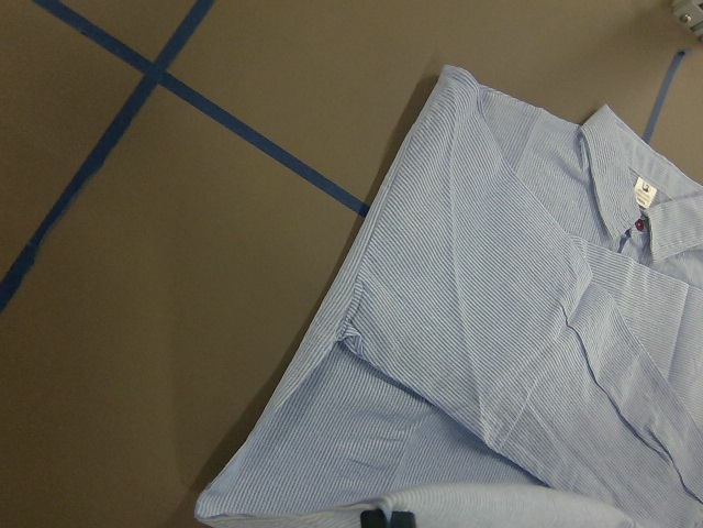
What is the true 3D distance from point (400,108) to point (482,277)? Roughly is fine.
~15 centimeters
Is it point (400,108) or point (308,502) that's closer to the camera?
point (308,502)
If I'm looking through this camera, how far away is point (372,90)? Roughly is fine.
~40 centimeters
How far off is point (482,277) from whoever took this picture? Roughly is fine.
~42 centimeters
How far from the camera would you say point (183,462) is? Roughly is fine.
~33 centimeters
